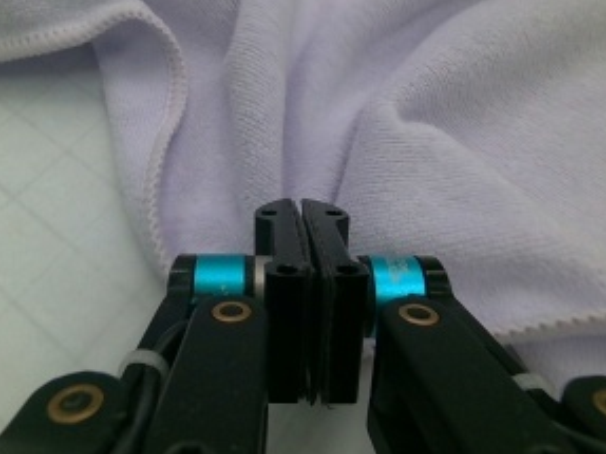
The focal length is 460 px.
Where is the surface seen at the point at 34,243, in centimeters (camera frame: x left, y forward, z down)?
(7.2, 11.6, 0.5)

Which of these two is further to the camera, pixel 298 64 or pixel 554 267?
pixel 298 64

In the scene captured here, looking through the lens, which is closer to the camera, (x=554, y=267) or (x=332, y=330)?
(x=332, y=330)

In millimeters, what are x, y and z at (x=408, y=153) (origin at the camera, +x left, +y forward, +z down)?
(-26, 119, -19)

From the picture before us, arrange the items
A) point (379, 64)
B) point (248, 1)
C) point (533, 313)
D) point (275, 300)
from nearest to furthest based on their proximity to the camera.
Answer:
point (275, 300), point (533, 313), point (248, 1), point (379, 64)

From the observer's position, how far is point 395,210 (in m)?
0.110

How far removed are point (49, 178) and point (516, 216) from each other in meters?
0.122

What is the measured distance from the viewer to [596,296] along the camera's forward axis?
0.333 feet

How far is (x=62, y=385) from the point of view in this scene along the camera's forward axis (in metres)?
0.058

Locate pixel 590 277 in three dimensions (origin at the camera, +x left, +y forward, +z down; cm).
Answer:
(-5.9, 10.2, 1.1)

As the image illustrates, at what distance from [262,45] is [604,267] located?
96 mm

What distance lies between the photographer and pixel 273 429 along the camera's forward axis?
94mm

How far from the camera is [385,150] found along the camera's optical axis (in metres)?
0.120

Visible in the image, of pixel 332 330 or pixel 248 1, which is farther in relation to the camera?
pixel 248 1

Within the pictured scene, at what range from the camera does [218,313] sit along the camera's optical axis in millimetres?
72

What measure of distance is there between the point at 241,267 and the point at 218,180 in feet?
0.127

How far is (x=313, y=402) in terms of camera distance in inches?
3.33

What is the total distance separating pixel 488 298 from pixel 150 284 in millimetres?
79

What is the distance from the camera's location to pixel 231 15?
0.137m

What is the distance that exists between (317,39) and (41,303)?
0.115 metres

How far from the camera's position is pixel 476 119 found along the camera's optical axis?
14.1 cm

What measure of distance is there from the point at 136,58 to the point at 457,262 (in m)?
0.107

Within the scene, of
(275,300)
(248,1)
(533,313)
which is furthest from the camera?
(248,1)
